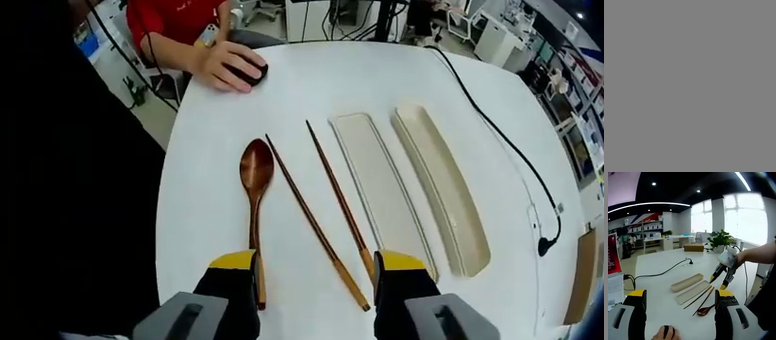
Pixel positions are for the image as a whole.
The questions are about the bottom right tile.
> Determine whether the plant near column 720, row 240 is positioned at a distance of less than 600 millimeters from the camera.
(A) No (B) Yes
A
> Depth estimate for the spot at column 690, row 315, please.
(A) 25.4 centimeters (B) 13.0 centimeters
A
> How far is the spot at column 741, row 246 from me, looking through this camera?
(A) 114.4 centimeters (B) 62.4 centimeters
A
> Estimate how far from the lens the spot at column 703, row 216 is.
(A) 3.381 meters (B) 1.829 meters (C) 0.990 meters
A
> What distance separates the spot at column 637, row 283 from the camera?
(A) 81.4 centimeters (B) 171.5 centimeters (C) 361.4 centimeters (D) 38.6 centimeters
D
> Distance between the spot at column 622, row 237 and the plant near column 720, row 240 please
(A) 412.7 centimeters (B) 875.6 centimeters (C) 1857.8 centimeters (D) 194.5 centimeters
A
